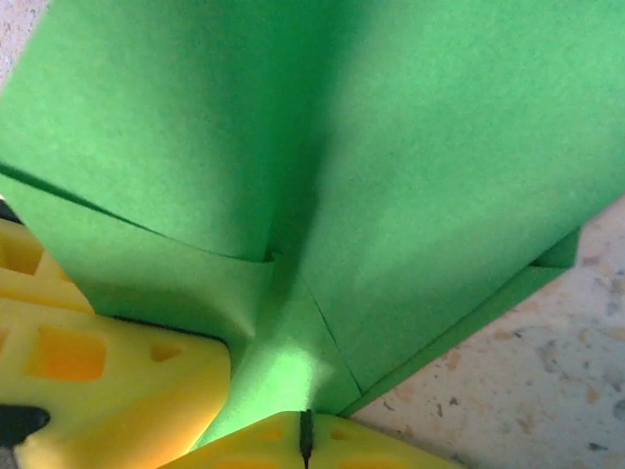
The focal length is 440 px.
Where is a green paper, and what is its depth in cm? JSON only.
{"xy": [320, 184], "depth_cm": 7.1}
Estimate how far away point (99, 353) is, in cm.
6.8
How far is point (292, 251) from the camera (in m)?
0.079
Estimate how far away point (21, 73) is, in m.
0.042
